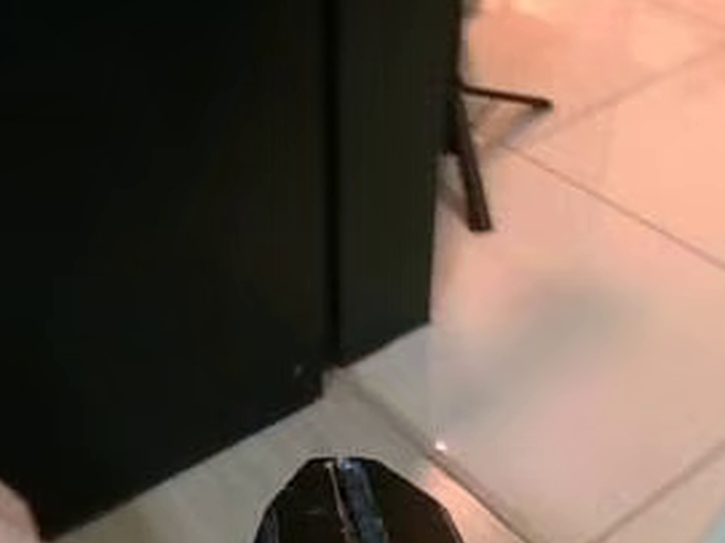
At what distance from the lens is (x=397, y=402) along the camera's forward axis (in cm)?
123.2

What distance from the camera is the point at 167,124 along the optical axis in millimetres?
877

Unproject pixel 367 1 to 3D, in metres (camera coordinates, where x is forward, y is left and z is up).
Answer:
(0.939, -0.002, 0.227)

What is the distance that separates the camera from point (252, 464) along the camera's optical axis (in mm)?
1168

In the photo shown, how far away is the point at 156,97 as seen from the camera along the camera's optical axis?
858 millimetres

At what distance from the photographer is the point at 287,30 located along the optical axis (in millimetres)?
904

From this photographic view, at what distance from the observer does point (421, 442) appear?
1.189m

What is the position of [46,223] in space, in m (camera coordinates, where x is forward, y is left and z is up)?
(0.850, 0.252, 0.039)

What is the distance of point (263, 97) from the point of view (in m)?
0.922

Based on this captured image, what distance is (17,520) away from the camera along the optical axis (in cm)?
51.9

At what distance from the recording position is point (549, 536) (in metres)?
1.099
